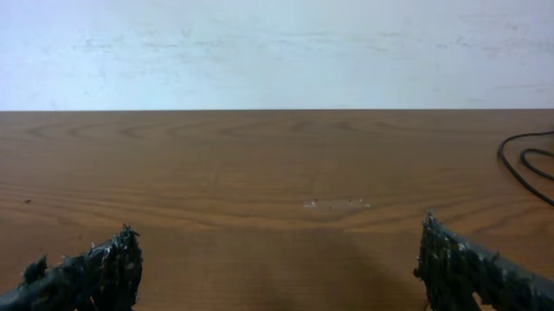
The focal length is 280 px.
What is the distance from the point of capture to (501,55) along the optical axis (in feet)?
1.765

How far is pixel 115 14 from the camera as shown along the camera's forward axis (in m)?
0.535

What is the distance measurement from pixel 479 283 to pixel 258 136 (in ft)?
1.508

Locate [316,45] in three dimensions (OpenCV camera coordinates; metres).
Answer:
(0.082, -0.212, 0.546)

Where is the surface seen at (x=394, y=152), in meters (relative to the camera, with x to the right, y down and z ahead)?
(0.192, -0.003, 0.449)

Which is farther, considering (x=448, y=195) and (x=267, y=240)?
(x=448, y=195)

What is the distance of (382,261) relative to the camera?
0.279 meters

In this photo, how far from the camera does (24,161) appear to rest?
47.1 cm

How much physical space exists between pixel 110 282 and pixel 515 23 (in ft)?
2.316

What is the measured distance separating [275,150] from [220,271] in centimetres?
23.4

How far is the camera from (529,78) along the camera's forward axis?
1.828ft

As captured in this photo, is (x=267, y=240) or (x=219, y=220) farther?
(x=219, y=220)

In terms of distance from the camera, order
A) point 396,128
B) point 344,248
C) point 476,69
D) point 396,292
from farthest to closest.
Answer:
point 476,69 > point 396,128 > point 344,248 > point 396,292

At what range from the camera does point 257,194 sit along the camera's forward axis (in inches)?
14.73

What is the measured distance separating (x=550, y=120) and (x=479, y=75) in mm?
145

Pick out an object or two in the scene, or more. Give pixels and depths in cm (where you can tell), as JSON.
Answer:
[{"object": "black cable", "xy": [525, 163]}, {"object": "white wall", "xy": [277, 52], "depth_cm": 55.6}]

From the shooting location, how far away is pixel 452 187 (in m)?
0.371

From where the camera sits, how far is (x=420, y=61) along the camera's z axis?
0.552 metres
